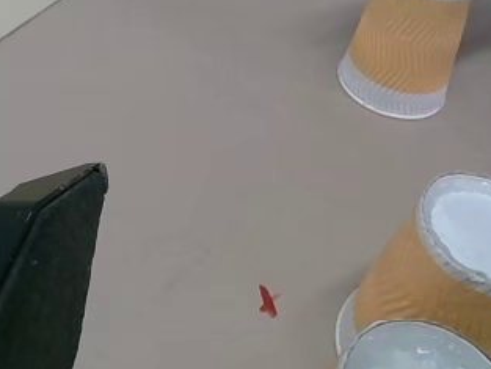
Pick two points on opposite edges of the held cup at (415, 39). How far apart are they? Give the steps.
Physical span ≈ 6.3 cm
Edge pixels: (362, 16), (455, 57)
Span in pixels = sqrt((455 - 362)^2 + (57 - 16)^2) = 102 px
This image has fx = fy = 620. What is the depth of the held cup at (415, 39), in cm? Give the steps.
Distance = focal length * physical span / span in pixels = 620 * 6.3 / 102 = 38.3 cm
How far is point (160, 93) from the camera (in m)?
0.36
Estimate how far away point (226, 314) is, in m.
0.26
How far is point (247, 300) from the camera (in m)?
0.27
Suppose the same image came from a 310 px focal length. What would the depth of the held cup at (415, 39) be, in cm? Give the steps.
Distance = focal length * physical span / span in pixels = 310 * 6.3 / 102 = 19.1 cm
